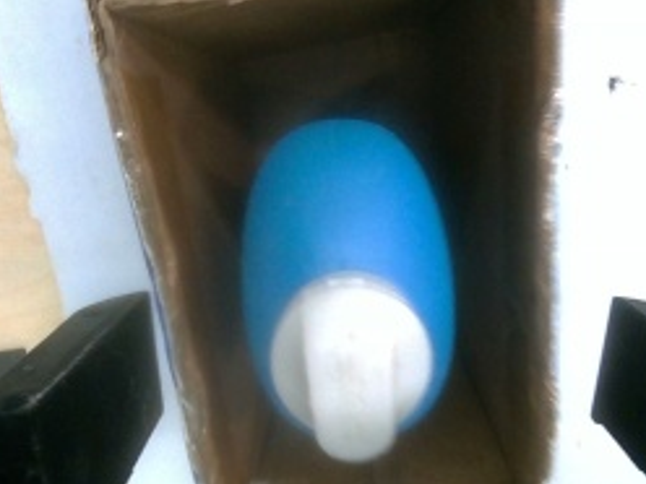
Which way does the box at 160,191 travel if it's shoved outward, away from the photo's middle, left or right?
a. left
b. right
Answer:
a
Does the right side of the frame lie nearer to the box at 160,191 than the left side does?
a. yes
b. no
Answer:
b
